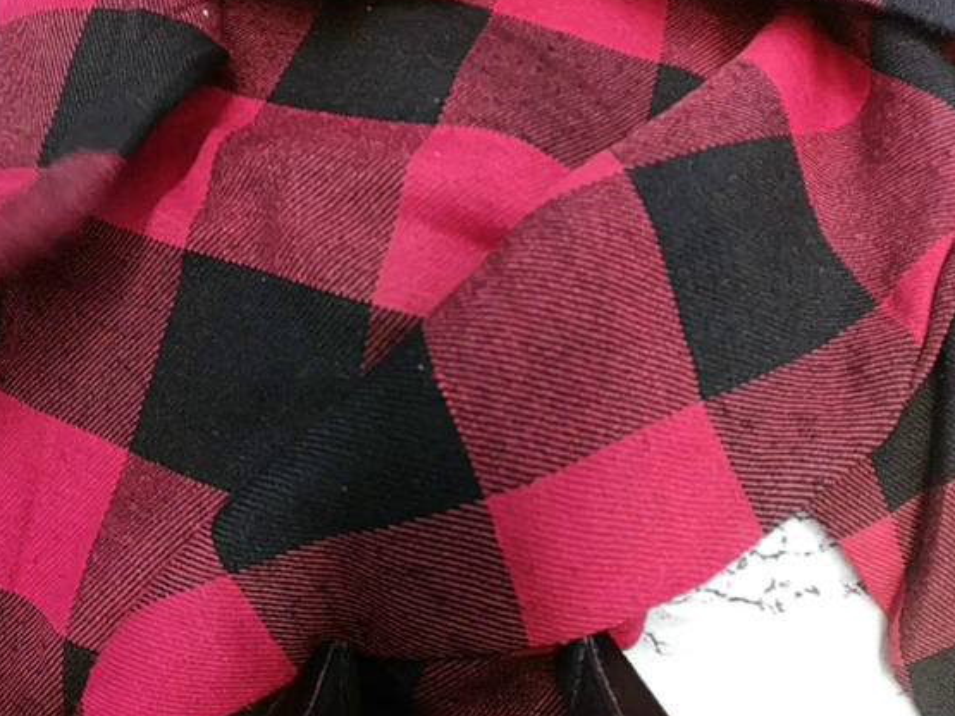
Input: Is the closest approach of the TCP's axis to the flannel located at (240,305) within 4 cm? True or false?
Output: False.
Input: How far in front of the end effector tip, along its axis, is the flannel located at (240,305) (centimetres)?
Output: 3.7 cm.
